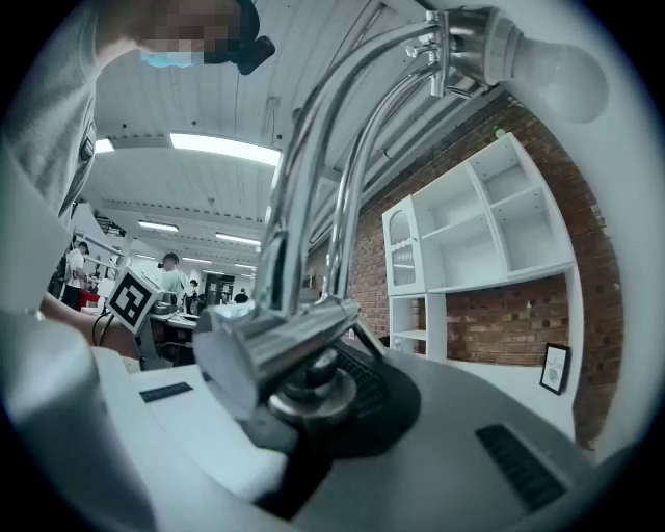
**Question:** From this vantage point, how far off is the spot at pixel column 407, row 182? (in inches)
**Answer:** 53.7 in

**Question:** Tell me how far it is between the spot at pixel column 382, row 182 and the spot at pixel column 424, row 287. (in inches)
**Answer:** 55.5 in

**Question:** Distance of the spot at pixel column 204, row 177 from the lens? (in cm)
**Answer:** 184.5 cm

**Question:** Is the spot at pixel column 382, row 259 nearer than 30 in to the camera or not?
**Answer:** No

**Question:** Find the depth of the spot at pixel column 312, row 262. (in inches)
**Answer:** 150.6 in

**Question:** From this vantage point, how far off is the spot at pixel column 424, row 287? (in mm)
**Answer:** 787 mm

